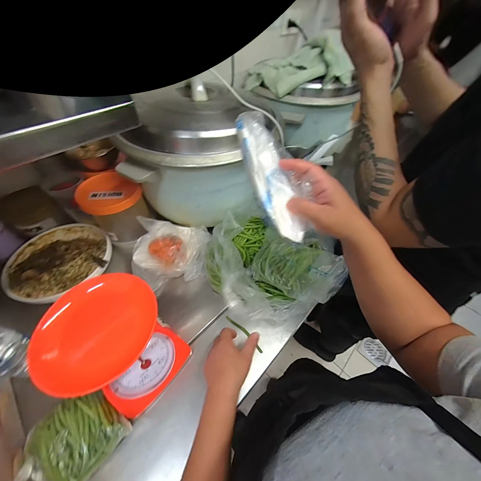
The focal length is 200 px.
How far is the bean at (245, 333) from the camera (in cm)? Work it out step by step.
Edges: (226, 316), (262, 352)
True size ~ 11.2 cm
Size in pixels = sqrt((262 - 226)**2 + (352 - 316)**2) = 51 px
Distance = focal length * true size / size in pixels = 200 * 11.2 / 51 = 43.9 cm
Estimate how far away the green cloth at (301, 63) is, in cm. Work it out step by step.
Edges: (245, 88), (345, 48)
True size ~ 34.7 cm
Size in pixels = sqrt((345 - 245)**2 + (88 - 48)**2) = 108 px
Distance = focal length * true size / size in pixels = 200 * 34.7 / 108 = 64.3 cm
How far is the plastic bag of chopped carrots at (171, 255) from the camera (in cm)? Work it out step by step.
Edges: (132, 255), (205, 255)
True size ~ 18.6 cm
Size in pixels = 205 - 132 = 73 px
Distance = focal length * true size / size in pixels = 200 * 18.6 / 73 = 51.0 cm
